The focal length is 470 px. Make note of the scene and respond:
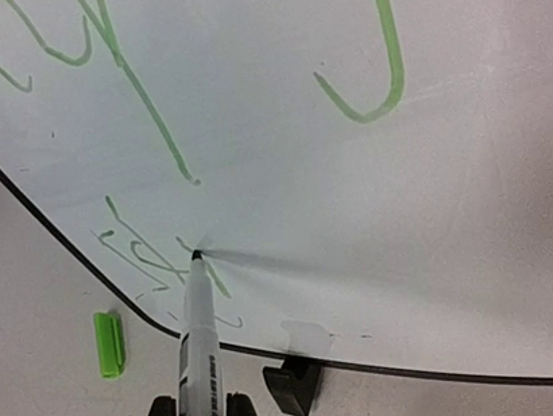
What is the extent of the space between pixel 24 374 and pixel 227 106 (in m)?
0.298

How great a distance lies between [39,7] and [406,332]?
5.45 inches

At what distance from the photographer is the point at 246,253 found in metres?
0.136

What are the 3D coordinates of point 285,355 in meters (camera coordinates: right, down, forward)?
(0.005, 0.065, 0.198)

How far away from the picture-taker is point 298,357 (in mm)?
194

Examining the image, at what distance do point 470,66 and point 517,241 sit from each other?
45 millimetres

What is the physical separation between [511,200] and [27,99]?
121 mm

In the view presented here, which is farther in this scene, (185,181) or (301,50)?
(185,181)

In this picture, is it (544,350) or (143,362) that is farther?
(143,362)

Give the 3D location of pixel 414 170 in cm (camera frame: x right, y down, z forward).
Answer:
(2.7, -0.7, 8.9)

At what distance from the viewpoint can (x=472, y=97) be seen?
0.071 metres

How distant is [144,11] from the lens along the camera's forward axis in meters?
0.078

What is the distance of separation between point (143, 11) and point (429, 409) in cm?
17.9

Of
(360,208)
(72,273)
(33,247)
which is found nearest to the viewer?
(360,208)

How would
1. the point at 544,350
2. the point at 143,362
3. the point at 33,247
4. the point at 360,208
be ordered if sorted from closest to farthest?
the point at 360,208 < the point at 544,350 < the point at 143,362 < the point at 33,247

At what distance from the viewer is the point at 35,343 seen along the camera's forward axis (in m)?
0.298

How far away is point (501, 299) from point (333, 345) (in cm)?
7.4

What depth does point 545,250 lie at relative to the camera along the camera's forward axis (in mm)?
93

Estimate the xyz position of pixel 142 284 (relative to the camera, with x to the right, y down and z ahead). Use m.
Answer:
(-0.055, 0.032, 0.187)

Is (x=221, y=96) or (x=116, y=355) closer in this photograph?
(x=221, y=96)

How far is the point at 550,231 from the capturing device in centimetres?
8.8

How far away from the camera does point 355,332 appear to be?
0.512ft

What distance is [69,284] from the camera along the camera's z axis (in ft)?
1.010
